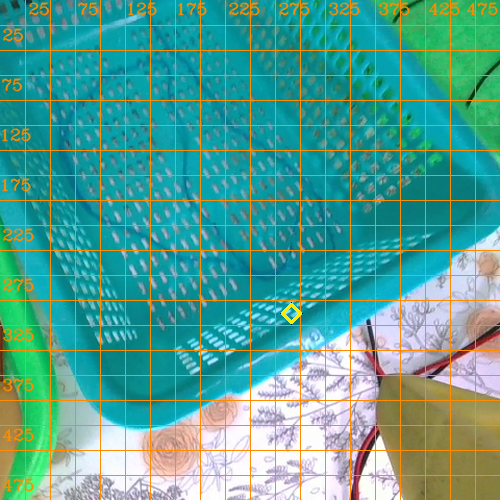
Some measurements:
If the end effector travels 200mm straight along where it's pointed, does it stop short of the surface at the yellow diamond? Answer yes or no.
no
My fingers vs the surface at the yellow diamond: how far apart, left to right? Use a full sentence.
The lateral move that lines the hand up with the surface at the yellow diamond is 54mm right.
